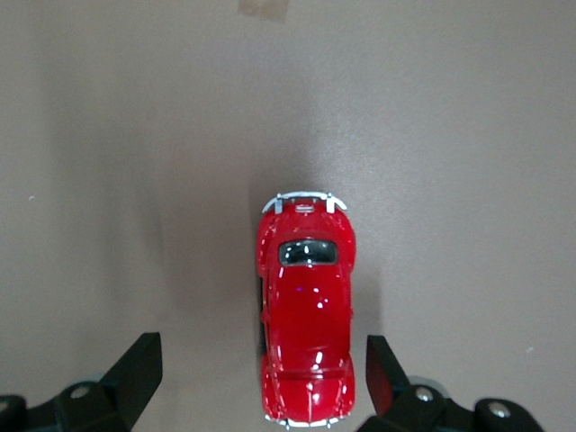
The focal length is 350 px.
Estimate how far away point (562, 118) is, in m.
0.17
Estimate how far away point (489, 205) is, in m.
0.18
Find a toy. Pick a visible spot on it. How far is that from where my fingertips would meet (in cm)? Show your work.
Where the fingertips would meet: pixel (267, 344), depth ≈ 16.4 cm
Toy: pixel (307, 243), depth ≈ 14.4 cm
Forward = object depth − fingertip depth = 14.4 − 16.4 = -2.0 cm
Right of the fingertips ≈ 1.8 cm
Down from the fingertips ≈ -4.9 cm
Distance = √(forward² + right² + down²) = √((-2.0)² + 1.8² + (-4.9)²) = 5.6 cm
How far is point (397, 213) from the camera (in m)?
0.18
